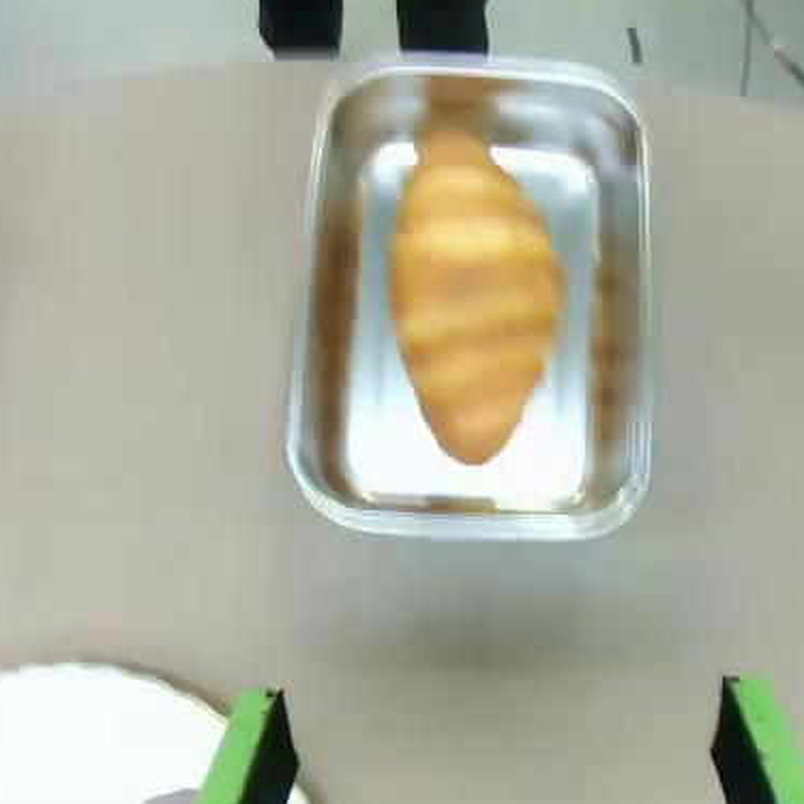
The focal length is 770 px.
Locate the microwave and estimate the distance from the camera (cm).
Not in frame
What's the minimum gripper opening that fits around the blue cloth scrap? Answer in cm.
Blue cloth scrap not found
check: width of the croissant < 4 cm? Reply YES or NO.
NO
